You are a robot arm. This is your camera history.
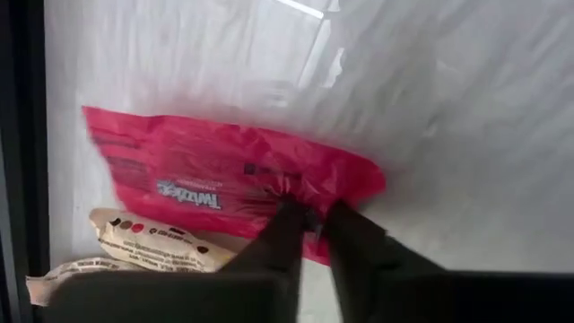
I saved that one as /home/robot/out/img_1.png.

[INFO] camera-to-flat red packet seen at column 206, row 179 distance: 0.094 meters.
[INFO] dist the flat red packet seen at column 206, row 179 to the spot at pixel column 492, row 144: 0.082 meters.
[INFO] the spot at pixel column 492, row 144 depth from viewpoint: 0.075 meters.
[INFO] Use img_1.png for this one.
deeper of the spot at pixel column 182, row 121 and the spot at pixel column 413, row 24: The spot at pixel column 182, row 121.
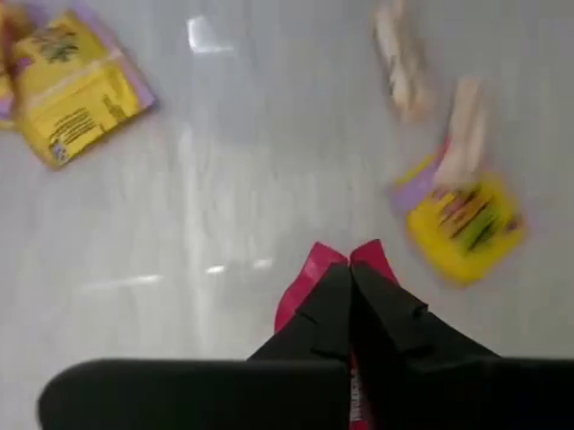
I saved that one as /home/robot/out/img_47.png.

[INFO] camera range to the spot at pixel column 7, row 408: 0.240 meters.
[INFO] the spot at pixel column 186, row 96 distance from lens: 0.257 meters.
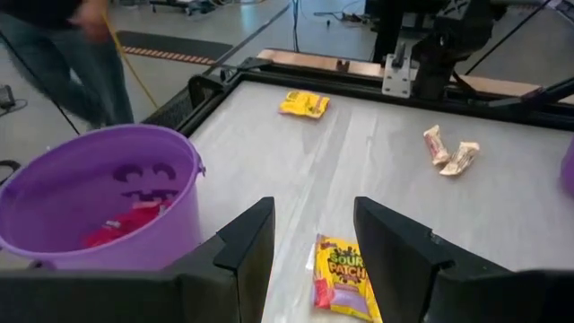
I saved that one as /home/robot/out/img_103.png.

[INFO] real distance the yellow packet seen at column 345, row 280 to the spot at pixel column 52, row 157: 0.291 meters.
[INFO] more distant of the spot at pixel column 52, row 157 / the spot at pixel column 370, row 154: The spot at pixel column 370, row 154.
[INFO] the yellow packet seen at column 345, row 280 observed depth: 0.278 meters.
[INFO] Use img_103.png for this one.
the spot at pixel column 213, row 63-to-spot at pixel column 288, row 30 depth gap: 0.675 meters.
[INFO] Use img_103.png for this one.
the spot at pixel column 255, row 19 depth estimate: 3.609 meters.
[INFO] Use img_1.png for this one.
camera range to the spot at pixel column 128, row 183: 0.101 meters.
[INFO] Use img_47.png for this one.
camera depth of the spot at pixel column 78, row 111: 0.247 meters.
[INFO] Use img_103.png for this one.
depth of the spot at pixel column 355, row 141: 0.454 meters.
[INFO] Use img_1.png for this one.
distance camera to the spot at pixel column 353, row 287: 0.078 meters.
